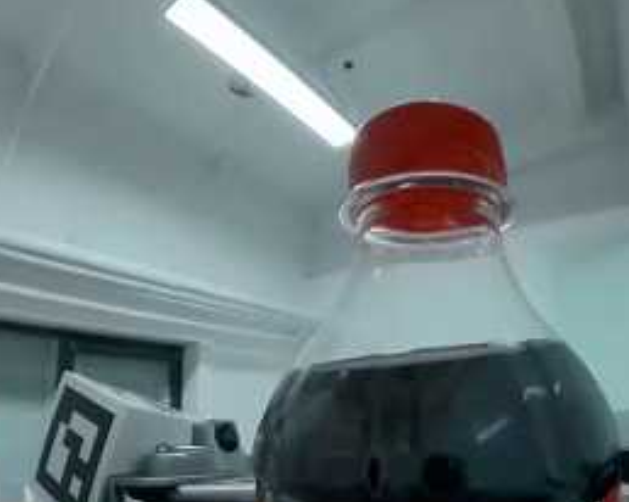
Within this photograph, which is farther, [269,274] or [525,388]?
[269,274]

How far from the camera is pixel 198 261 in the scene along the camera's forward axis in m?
3.016

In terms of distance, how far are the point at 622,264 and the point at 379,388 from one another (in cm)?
257.2

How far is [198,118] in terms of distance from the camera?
295.4cm

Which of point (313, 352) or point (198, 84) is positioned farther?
point (198, 84)

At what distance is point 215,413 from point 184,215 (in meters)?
1.527

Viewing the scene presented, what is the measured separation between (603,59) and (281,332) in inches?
133.25

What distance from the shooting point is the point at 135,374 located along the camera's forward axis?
2793 millimetres

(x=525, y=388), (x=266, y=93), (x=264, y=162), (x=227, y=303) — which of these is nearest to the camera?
(x=525, y=388)

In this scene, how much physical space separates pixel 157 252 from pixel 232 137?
105.9 centimetres

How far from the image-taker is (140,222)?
276.4 cm

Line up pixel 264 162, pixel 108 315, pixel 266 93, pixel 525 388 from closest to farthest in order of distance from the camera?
pixel 525 388
pixel 266 93
pixel 108 315
pixel 264 162

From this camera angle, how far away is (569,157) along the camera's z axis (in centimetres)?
235.3

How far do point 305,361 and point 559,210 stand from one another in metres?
2.779

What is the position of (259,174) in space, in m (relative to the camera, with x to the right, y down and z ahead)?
(-0.501, -0.689, 3.532)

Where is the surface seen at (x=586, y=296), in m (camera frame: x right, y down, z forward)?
(1.697, 0.225, 1.899)

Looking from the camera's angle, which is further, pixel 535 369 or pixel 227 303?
pixel 227 303

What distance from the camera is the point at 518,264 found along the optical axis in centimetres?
232.2

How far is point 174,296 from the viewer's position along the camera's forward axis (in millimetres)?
2670

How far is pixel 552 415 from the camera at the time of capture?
2.04 inches

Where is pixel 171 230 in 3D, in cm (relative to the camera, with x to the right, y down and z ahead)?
(-106.7, -17.1, 291.9)

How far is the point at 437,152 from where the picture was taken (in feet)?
0.245

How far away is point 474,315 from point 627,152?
3.013 metres
